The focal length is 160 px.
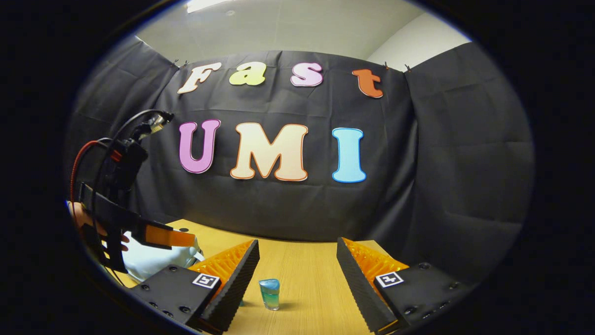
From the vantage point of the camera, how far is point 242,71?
0.78 m

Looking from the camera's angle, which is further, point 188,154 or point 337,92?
point 337,92

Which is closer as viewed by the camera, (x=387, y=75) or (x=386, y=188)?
(x=386, y=188)

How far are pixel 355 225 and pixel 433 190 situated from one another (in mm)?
443

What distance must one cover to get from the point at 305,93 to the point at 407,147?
25.52 inches

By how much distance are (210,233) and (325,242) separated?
0.58 meters

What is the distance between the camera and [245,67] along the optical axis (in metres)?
0.79

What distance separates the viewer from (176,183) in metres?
0.68

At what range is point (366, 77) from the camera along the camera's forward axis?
769mm

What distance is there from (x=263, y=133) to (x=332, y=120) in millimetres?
345

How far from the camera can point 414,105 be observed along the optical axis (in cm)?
69.8

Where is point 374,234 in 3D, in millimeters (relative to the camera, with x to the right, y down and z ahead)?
(402, 395, 685)

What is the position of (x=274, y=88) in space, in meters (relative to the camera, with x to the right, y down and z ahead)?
(-0.130, -0.502, 0.770)

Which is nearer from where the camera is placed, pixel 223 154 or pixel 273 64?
pixel 223 154

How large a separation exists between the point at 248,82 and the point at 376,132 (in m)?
0.78

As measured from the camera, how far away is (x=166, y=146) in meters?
0.69

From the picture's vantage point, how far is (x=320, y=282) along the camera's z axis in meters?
0.37

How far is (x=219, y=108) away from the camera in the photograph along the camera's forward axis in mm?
732

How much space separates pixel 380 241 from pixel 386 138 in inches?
24.53

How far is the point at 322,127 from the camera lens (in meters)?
0.74

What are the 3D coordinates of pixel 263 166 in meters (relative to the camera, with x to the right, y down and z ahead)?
(-0.151, -0.004, 0.696)
